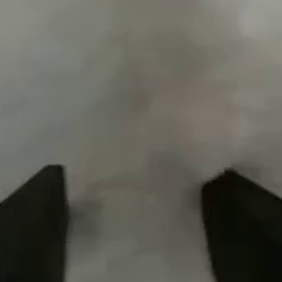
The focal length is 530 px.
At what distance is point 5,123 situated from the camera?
117mm

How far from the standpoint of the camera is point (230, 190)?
10.7cm

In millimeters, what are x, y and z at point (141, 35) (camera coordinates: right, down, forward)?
(0, -25, 123)

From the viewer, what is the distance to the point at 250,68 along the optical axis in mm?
128

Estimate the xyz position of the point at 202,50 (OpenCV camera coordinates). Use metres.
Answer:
(0.014, -0.021, 0.125)

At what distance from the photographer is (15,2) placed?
12.0 centimetres

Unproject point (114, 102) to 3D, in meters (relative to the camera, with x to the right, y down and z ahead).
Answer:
(-0.006, -0.009, 0.121)

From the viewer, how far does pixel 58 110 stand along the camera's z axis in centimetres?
11.9

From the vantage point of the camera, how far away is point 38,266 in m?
0.068

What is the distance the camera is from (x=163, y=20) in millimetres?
124

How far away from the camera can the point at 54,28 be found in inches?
4.76

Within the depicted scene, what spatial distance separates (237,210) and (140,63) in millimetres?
49

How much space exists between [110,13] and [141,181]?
3.9cm

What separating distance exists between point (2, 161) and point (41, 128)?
0.037 ft

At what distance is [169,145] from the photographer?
12.3 centimetres
